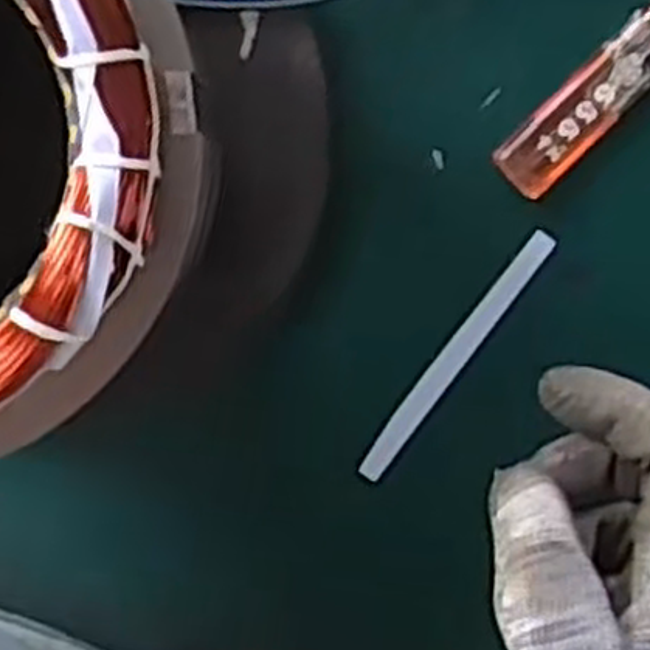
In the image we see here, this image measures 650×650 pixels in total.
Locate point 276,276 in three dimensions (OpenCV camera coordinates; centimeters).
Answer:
(-1.7, -1.7, 41.4)

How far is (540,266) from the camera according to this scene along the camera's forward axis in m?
0.426

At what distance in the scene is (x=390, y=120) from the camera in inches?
16.29

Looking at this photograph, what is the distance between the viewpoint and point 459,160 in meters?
0.420

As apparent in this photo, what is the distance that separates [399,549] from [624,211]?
0.148 meters

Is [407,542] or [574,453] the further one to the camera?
[407,542]

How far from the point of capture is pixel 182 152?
0.275m

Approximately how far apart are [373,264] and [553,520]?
0.501ft

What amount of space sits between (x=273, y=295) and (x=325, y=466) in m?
0.067

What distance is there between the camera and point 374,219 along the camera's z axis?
16.56 inches

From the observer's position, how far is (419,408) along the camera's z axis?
43.2 centimetres

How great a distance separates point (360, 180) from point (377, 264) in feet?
0.103

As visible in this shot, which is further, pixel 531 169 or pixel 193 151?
pixel 531 169

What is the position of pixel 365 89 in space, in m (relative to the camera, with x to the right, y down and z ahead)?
(0.014, -0.082, 0.409)

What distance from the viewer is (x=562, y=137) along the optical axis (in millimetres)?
410

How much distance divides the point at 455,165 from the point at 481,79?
1.27 inches

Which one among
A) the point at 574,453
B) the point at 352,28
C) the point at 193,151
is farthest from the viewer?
the point at 352,28

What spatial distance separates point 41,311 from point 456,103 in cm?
21.7

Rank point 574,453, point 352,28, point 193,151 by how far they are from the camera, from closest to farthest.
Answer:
point 193,151 < point 574,453 < point 352,28

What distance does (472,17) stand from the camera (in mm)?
419

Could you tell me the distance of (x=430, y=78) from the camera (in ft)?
1.363

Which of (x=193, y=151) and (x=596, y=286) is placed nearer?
(x=193, y=151)

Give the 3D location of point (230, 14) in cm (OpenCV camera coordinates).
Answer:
(-3.2, -10.5, 39.7)
